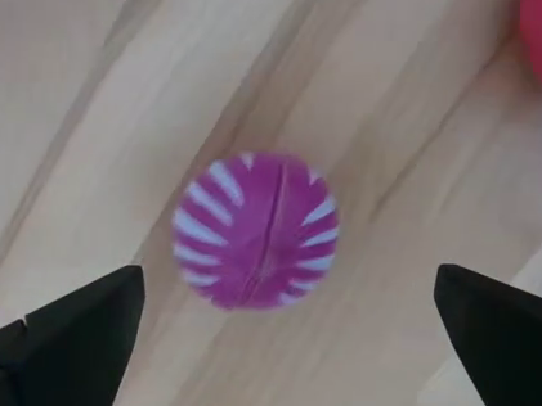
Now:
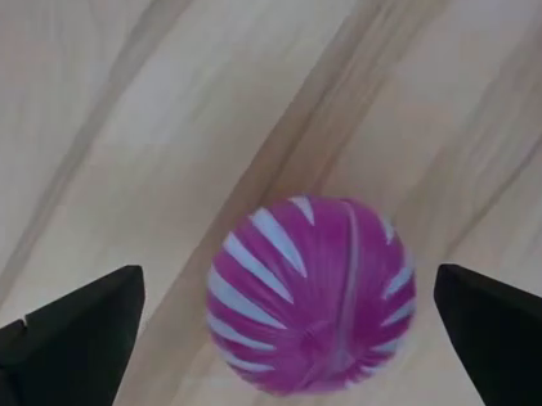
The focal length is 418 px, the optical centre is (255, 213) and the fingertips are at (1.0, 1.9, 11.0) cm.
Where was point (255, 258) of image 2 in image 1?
[208, 195]
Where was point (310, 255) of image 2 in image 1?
[248, 191]
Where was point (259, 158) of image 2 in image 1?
[220, 122]
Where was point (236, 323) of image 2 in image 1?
[193, 247]
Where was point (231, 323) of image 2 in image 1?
[190, 248]
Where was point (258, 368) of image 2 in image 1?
[208, 282]
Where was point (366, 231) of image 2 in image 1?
[293, 175]
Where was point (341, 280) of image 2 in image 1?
[273, 210]
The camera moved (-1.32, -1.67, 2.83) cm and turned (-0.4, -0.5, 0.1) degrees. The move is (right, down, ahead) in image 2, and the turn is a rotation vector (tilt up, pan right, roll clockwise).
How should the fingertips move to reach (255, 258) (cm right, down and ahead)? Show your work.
Match in image 1: (208, 195)
Lens distortion: small
With the camera's turn undone = (208, 195) rotated by (0.4, 0.5, -0.1) degrees = (212, 192)
Disparity in y = 192 - 258 = -66 px
Pixels from centre = 192 - 213 = -21 px
Depth = (focal length * move down - pixels from centre * move ahead) / disparity = (418 * (-1.67) - (-21) * 2.83) / (-66) = (-698.06 - (-59.43)) / (-66) = -638.63 / (-66) = 9.7 cm
Right of the camera = (x - centre x) * depth / focal length = (255 - 255) * 9.7 / 418 = 0.0 cm
Down from the camera = (y - centre y) * depth / focal length = (258 - 213) * 9.7 / 418 = 1.0 cm
From the fingertips = (right, down, depth) - fingertips = (0.0, 1.0, 9.7) - (1.0, 1.9, 11.0) = (-1.0, -0.9, -1.3) cm
Between the fingers? maybe
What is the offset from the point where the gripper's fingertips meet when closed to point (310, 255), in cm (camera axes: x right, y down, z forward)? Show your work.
Match in image 1: (248, 191)
Lens distortion: small
With the camera's turn undone = (248, 191) rotated by (0.4, 0.5, -0.1) degrees = (252, 188)
Disparity in y = 188 - 255 = -67 px
Pixels from centre = 188 - 213 = -25 px
Depth = (focal length * move down - pixels from centre * move ahead) / disparity = (418 * (-1.67) - (-25) * 2.83) / (-67) = (-698.06 - (-70.75)) / (-67) = -627.31 / (-67) = 9.4 cm
Right of the camera = (x - centre x) * depth / focal length = (310 - 255) * 9.4 / 418 = 1.2 cm
Down from the camera = (y - centre y) * depth / focal length = (255 - 213) * 9.4 / 418 = 0.9 cm
From the fingertips = (right, down, depth) - fingertips = (1.2, 0.9, 9.4) - (1.0, 1.9, 11.0) = (0.2, -1.0, -1.6) cm
Between the fingers? maybe
